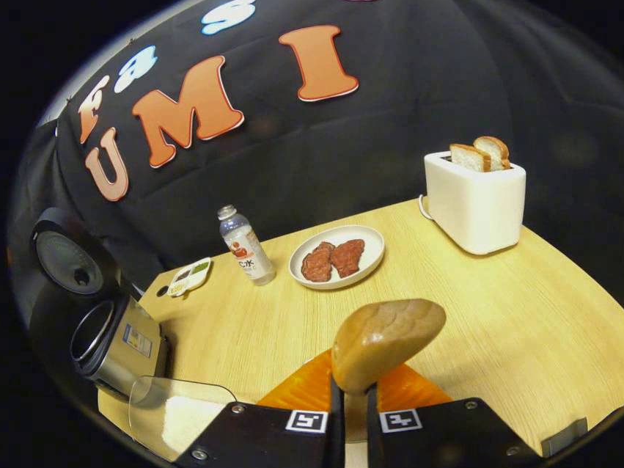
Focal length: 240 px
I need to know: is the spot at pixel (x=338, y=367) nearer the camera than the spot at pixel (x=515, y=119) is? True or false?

true

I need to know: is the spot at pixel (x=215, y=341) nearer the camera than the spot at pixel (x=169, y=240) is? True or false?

true

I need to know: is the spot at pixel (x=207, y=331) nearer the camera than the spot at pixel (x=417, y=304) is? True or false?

false

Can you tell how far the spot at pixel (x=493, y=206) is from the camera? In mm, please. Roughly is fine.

267

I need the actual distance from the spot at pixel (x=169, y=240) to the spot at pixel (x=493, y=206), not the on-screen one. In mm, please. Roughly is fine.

942

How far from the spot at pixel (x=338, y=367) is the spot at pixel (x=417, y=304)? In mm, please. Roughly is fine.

46

